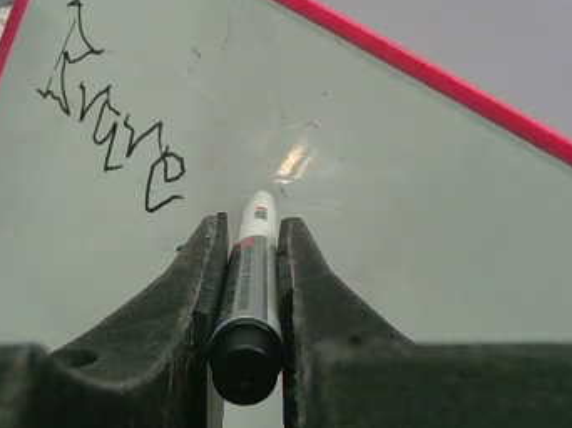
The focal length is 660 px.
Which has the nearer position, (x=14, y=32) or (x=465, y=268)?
(x=465, y=268)

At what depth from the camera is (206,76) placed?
22.3 cm

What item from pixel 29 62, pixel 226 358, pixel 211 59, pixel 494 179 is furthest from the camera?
pixel 29 62

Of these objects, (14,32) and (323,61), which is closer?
(323,61)

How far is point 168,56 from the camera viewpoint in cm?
22.7

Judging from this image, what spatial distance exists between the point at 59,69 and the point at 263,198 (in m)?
0.110

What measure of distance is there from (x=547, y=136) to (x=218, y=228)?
0.334 ft

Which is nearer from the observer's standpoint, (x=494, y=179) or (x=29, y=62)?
(x=494, y=179)

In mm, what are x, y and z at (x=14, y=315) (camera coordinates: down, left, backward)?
(41, 112, -274)

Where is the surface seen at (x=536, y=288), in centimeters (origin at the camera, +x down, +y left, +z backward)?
(2.1, -7.2, -19.1)

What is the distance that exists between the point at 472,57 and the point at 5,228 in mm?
431

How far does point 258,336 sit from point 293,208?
12.4 centimetres

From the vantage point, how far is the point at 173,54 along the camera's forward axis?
0.743 ft

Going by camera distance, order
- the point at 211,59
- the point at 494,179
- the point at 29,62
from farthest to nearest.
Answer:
the point at 29,62 → the point at 211,59 → the point at 494,179

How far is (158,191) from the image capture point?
0.237 meters

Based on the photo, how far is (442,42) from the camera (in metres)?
0.574

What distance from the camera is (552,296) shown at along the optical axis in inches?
7.46

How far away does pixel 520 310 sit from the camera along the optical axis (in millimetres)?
194

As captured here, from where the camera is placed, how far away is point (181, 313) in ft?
0.306

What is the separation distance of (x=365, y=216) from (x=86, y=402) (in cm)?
16.8

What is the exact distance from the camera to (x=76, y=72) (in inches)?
9.60

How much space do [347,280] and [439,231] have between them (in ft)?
0.112

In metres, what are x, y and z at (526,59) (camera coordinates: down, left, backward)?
(-0.131, -0.203, -0.543)
